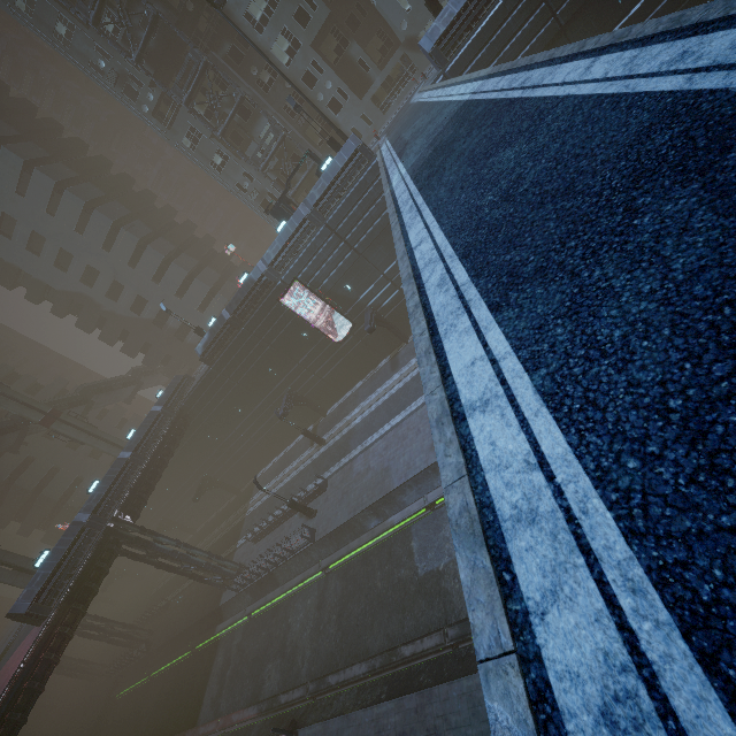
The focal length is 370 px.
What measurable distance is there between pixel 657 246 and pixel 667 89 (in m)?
2.49

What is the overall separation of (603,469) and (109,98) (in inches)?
3385

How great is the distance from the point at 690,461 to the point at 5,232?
203ft

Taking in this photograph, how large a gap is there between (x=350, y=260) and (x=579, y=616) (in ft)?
96.7

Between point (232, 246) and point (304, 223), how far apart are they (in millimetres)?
18776

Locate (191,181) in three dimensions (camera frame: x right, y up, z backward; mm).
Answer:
(-31659, 33516, -66000)

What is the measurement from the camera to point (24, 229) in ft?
137

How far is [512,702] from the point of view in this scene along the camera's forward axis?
2.00m

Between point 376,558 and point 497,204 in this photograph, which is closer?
point 497,204

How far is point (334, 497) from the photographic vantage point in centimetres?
2839

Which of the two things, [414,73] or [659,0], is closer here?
[659,0]

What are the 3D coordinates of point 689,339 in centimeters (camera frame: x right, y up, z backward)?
(206, 18, -236)

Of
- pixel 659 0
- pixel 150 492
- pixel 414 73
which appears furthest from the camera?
pixel 414 73

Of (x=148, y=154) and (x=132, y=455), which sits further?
(x=148, y=154)

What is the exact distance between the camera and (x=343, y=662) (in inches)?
795

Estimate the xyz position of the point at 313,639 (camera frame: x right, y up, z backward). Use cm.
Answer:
(-341, -1700, -2300)

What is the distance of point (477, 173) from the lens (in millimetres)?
7223

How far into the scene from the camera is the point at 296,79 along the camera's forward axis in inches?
1346

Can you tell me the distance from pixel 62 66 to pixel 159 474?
69769mm

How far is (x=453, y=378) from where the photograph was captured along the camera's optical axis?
4.12 meters

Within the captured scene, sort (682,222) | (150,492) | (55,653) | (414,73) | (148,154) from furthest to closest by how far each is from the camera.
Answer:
(148,154) > (414,73) > (150,492) > (55,653) > (682,222)

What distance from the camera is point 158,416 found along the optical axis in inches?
1415

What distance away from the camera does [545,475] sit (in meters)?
2.60
